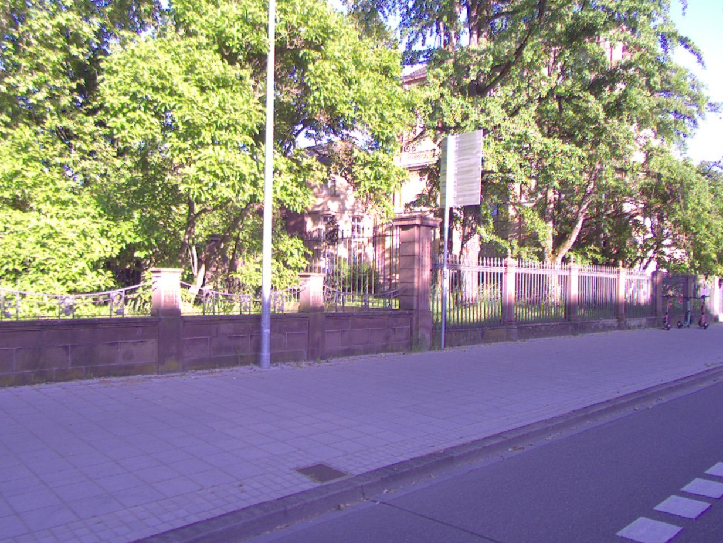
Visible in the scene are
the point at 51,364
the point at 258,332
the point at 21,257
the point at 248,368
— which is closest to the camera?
the point at 51,364

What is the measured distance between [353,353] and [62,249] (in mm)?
5599

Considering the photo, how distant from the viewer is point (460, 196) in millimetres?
12907

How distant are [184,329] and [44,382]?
2.16m

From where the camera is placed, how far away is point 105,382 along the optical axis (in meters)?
7.15

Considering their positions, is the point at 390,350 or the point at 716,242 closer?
the point at 390,350

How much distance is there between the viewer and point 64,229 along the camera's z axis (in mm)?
9537

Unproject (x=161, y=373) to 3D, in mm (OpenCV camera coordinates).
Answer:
(-2885, 1408, 8067)

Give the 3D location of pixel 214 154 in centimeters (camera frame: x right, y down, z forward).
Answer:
(-211, -161, 816)

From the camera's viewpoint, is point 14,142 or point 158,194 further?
point 158,194

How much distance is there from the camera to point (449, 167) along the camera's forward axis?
42.8ft

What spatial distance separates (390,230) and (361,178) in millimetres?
2085

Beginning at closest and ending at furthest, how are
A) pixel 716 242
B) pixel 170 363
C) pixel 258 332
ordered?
pixel 170 363 → pixel 258 332 → pixel 716 242

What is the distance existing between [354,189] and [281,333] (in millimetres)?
3298

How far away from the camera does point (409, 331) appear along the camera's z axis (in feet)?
41.1

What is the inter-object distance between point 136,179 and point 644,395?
10.0 meters

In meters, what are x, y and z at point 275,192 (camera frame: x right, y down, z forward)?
(-1.50, -1.33, 10.02)

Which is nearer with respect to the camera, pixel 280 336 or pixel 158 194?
pixel 280 336

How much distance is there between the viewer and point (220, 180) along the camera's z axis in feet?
27.2

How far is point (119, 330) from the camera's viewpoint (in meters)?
7.71

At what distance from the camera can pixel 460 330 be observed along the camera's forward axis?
13903mm

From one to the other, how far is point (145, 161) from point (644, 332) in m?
15.6

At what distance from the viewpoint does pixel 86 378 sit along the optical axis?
23.9ft
